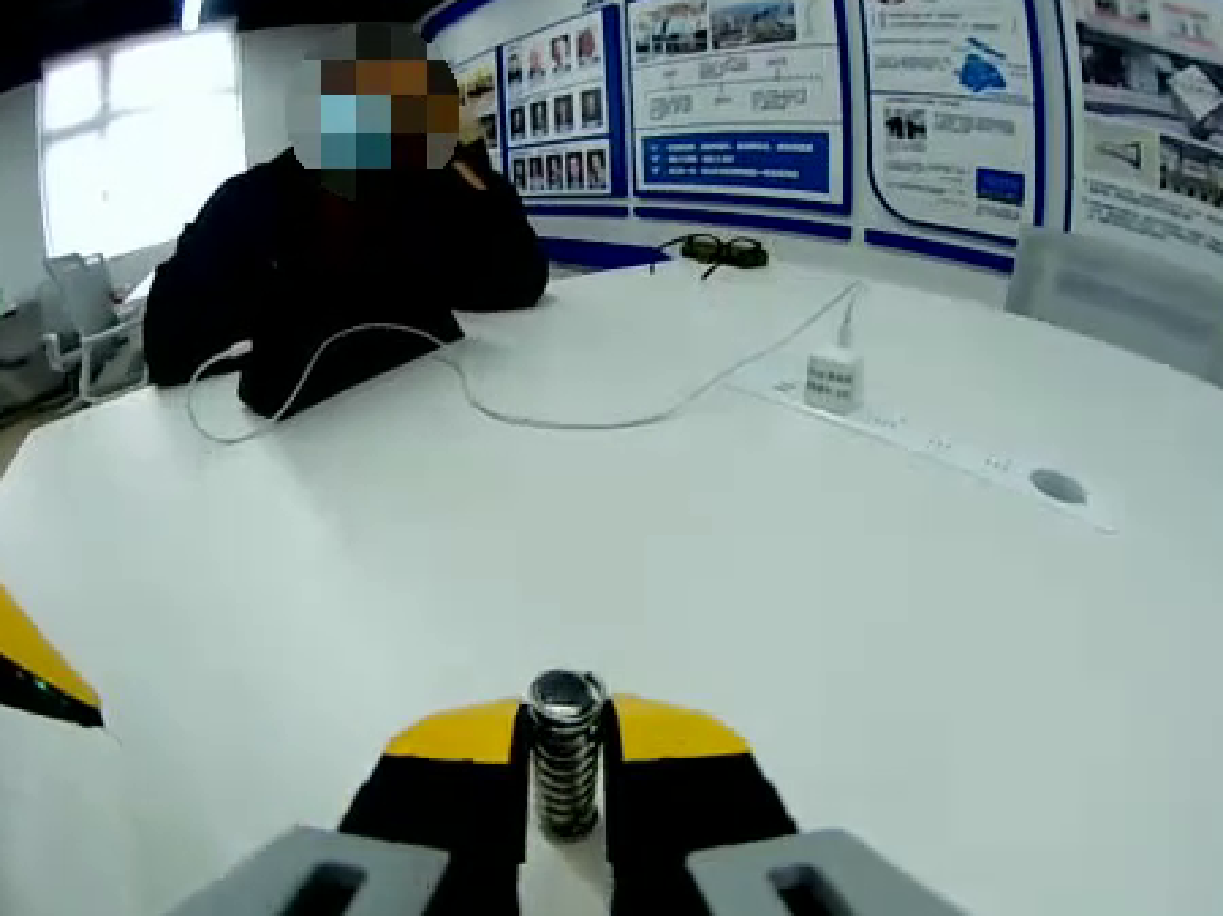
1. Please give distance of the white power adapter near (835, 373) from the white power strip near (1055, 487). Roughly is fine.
The real-world distance between the white power adapter near (835, 373) and the white power strip near (1055, 487) is approximately 17 cm.
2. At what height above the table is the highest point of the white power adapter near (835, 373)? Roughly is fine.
Measured up from the table, the highest point of the white power adapter near (835, 373) is at 4 cm.
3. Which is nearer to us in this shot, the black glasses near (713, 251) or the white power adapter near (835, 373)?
Between the black glasses near (713, 251) and the white power adapter near (835, 373), the one that comes first in depth is the white power adapter.
